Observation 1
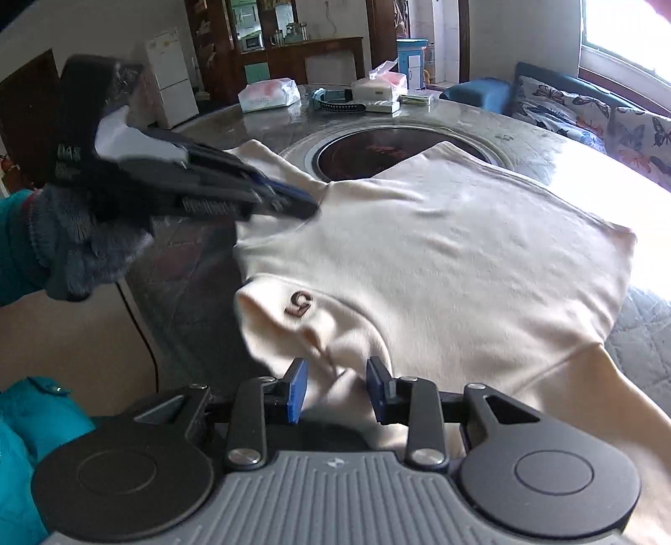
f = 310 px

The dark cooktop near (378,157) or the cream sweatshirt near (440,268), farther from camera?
The dark cooktop.
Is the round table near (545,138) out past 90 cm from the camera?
No.
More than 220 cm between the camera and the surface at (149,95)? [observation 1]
Yes.
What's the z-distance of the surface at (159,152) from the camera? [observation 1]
14.8 cm.
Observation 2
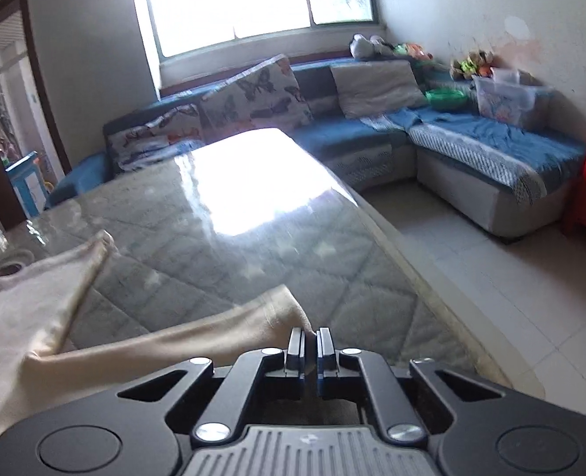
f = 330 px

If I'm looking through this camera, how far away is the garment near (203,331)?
16.9 cm.
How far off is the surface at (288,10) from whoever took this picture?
248.2 cm.
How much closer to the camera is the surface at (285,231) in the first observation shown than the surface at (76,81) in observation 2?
143.5 cm.
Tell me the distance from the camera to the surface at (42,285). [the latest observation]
31.5 cm.
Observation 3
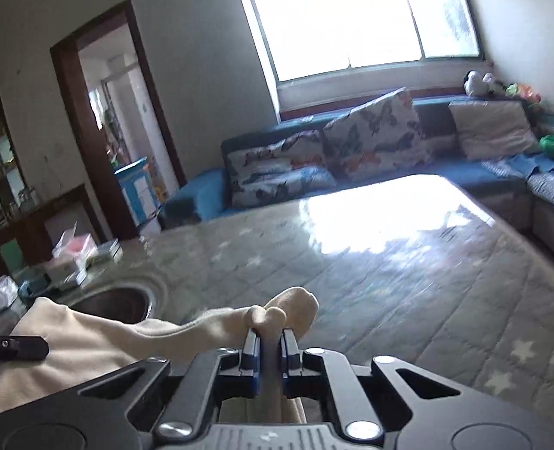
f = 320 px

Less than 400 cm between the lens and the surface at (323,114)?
Yes.
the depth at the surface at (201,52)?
198.5 cm.
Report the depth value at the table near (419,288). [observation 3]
29.2 cm.
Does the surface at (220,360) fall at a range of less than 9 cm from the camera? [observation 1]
No.
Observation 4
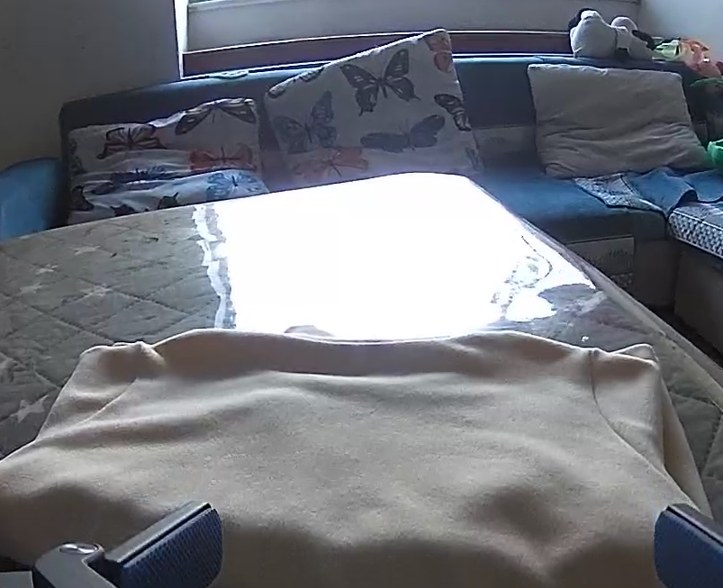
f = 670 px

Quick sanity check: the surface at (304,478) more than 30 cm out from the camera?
No.
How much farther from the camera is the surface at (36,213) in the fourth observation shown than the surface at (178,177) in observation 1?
152.3 cm.
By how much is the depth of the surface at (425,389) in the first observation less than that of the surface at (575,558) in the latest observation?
8.6 cm.
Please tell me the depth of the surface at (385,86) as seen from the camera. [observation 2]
199.3 cm.
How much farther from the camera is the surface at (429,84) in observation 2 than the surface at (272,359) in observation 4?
177.1 cm.
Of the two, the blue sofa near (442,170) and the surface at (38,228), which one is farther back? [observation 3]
The surface at (38,228).
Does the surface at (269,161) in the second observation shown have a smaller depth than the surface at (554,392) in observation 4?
No.
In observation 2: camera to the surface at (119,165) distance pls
171.4 cm.
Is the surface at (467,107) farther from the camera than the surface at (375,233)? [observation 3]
Yes.
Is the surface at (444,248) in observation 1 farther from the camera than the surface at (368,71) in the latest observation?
No.
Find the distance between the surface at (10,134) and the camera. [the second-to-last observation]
226.9 cm.
